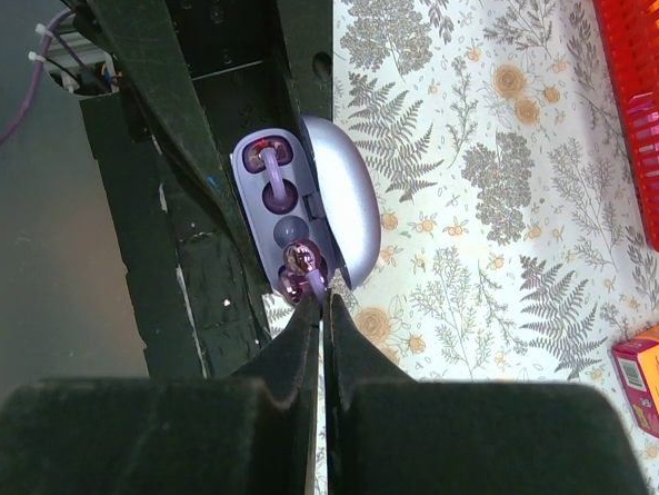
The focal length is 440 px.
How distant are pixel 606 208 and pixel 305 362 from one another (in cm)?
55.1

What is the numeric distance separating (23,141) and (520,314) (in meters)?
0.572

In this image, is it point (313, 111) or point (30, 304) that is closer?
point (313, 111)

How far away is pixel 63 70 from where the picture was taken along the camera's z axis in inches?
17.78

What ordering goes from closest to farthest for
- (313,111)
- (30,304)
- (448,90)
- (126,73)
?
(126,73)
(313,111)
(30,304)
(448,90)

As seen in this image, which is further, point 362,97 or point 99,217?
point 362,97

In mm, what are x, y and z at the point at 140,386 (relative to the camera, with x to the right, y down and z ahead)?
(-15, 11, 34)

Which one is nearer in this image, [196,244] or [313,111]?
[313,111]

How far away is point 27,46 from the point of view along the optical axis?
0.449 meters

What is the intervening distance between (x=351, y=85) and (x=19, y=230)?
384 millimetres

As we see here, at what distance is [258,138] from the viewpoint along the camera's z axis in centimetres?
15.7

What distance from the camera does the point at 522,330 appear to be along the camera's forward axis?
50.2 cm

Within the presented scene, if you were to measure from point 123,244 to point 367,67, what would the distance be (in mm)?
328

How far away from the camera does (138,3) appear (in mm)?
132

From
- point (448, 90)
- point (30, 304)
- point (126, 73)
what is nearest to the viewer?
point (126, 73)

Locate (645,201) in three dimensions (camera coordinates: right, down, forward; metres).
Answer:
(0.372, -0.054, 0.511)

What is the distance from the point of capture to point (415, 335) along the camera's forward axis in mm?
487

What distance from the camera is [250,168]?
159 mm

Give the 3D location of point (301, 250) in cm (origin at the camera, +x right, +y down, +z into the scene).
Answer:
(-1.0, 0.1, 15.7)

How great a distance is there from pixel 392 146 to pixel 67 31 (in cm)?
36.9

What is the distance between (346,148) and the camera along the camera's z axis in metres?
0.142

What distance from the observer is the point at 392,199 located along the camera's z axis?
48.9 centimetres

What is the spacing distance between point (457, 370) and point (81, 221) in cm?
43.7
